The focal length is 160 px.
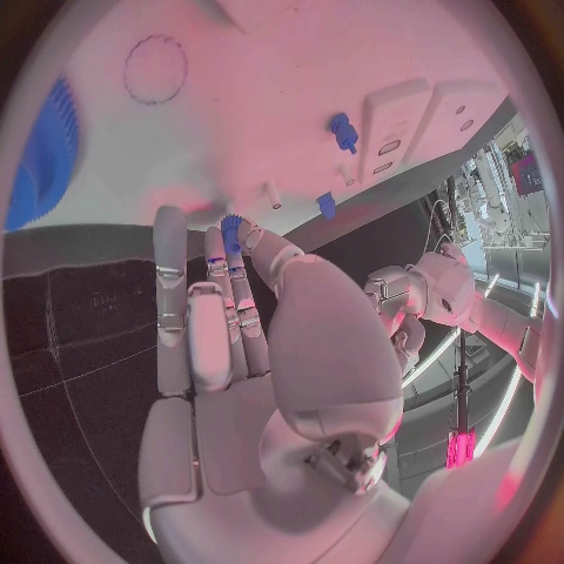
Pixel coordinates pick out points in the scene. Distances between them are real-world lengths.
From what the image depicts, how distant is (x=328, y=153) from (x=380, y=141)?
0.163 ft

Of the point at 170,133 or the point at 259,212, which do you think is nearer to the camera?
the point at 170,133

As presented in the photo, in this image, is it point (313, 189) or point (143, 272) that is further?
point (143, 272)

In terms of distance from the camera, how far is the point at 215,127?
0.06 m

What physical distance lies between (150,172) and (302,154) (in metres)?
0.10

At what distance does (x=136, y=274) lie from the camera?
46.7 centimetres

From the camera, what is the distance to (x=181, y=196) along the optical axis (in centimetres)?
9.3

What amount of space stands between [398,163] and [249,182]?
0.19m

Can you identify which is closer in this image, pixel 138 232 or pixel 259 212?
pixel 138 232

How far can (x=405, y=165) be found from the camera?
162 millimetres

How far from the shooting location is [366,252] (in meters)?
0.63

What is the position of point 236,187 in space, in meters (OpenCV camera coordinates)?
(-0.032, -0.059, 0.114)

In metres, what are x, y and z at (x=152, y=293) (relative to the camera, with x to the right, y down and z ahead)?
(-0.496, 0.038, 0.512)

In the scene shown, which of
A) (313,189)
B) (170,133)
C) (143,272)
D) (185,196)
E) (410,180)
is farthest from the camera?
(143,272)

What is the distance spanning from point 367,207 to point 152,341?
0.79m

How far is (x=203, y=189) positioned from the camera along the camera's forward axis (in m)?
0.10

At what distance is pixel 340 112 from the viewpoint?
0.07 metres

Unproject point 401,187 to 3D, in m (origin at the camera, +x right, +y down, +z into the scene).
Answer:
(0.273, -0.166, 0.262)

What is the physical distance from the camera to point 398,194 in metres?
0.31

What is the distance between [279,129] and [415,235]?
76.8cm

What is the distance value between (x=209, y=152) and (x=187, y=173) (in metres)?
0.02

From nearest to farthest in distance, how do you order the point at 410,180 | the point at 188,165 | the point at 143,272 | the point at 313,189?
the point at 188,165
the point at 313,189
the point at 410,180
the point at 143,272

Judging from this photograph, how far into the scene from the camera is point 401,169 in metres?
0.18
